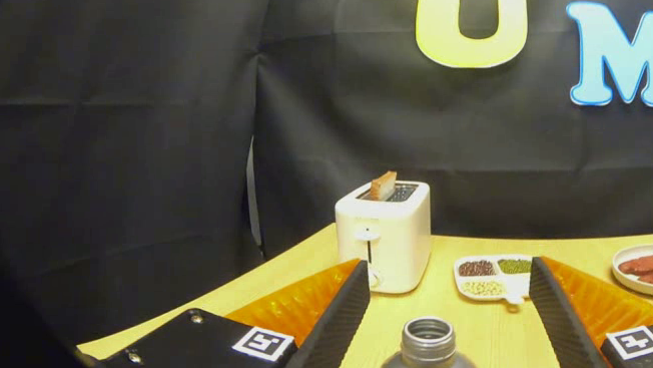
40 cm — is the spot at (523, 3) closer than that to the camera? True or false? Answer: false
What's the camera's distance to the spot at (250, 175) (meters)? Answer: 0.982
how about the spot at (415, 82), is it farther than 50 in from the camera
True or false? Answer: false
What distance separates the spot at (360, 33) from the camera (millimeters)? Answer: 765
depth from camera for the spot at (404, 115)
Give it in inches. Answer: 29.4
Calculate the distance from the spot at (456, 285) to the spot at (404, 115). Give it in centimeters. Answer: 46.4
